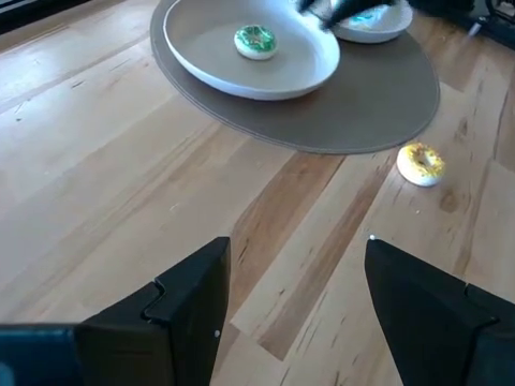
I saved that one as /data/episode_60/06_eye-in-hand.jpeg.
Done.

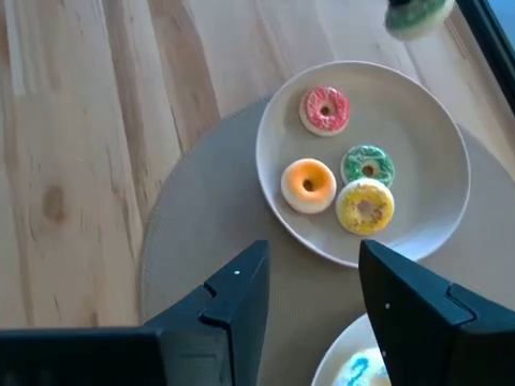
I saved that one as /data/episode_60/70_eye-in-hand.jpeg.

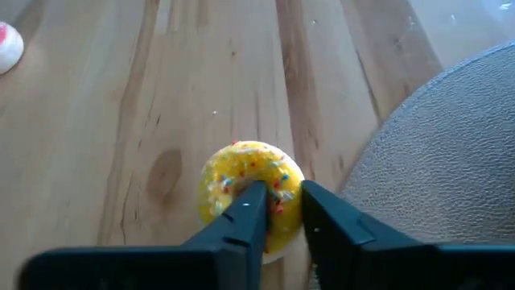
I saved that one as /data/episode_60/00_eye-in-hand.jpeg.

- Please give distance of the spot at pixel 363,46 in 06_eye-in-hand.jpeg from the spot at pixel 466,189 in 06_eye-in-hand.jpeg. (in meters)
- Approx. 0.248 m
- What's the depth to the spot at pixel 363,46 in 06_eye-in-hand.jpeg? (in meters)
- Approx. 0.481 m
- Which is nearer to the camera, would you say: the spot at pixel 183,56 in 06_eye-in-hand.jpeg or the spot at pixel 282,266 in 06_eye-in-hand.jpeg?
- The spot at pixel 282,266 in 06_eye-in-hand.jpeg
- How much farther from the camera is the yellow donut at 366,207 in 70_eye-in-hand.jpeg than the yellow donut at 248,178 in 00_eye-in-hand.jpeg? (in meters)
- 0.180 m
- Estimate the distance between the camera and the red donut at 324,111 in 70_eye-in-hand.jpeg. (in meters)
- Approx. 0.327 m
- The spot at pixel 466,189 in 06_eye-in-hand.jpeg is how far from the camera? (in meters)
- Approx. 0.355 m
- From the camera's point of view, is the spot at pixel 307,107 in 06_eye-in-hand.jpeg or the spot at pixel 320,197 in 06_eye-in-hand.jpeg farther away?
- The spot at pixel 307,107 in 06_eye-in-hand.jpeg
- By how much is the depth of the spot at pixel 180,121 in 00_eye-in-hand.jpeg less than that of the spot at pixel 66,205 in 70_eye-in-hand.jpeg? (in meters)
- 0.158 m
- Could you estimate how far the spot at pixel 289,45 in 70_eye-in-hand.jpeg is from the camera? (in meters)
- Approx. 0.372 m
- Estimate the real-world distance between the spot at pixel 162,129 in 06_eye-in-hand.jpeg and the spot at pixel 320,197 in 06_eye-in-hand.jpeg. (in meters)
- Approx. 0.163 m
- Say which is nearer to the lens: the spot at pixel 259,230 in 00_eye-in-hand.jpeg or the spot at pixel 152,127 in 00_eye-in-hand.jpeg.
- The spot at pixel 259,230 in 00_eye-in-hand.jpeg
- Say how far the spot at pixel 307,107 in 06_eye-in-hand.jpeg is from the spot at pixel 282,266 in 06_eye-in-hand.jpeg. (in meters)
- Approx. 0.193 m
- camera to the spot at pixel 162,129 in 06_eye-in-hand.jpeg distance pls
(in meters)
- Approx. 0.336 m
